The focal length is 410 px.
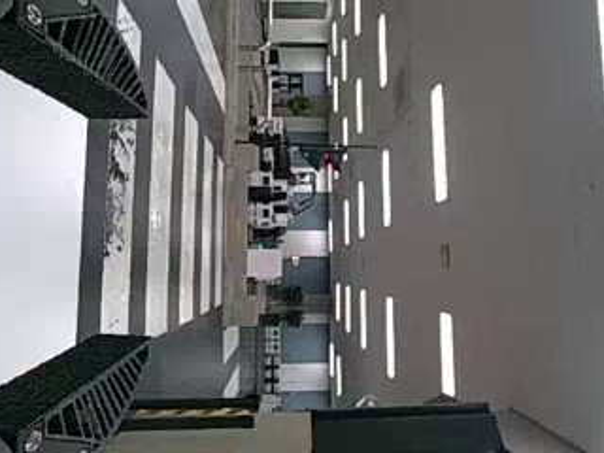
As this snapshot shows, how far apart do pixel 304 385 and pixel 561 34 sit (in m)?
14.16

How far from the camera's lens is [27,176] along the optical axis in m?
0.52

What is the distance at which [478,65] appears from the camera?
3516 millimetres

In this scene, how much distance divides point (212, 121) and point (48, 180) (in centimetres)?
531.3

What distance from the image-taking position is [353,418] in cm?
157.8

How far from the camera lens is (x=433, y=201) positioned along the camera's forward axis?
4.65 meters

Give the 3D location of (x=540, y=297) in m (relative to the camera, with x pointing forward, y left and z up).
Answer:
(2.638, -1.542, -0.458)

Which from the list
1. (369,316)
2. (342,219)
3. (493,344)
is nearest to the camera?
(493,344)

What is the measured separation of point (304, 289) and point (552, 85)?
517.40 inches

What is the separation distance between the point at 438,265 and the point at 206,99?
3488 mm

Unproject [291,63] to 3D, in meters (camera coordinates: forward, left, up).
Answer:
(14.391, 0.364, 5.755)

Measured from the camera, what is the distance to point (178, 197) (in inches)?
154.27

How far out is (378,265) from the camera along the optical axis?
736.5cm

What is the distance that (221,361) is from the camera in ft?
20.63

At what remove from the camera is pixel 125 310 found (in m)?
2.71

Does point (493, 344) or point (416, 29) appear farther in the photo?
point (416, 29)

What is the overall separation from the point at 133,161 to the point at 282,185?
24.697 feet

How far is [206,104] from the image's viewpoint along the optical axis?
5240mm

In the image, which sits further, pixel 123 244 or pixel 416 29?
pixel 416 29

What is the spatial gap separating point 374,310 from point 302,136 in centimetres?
872.0

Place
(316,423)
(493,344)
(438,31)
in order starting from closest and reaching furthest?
(316,423) < (493,344) < (438,31)

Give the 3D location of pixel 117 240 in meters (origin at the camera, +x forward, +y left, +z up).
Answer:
(2.590, 1.166, -0.090)

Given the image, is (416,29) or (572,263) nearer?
(572,263)
